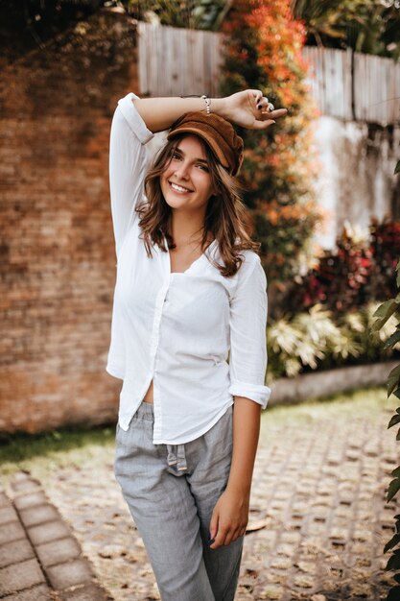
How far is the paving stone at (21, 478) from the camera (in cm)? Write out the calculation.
Edge pixels: (12, 480), (30, 476)
Actual span ≈ 15.3 cm
Span in pixels = sqrt((30 - 12)^2 + (480 - 476)^2) = 18 px
Focal length ≈ 550 px
Distance from the camera = focal length * actual span / span in pixels = 550 * 15.3 / 18 = 467.5 cm
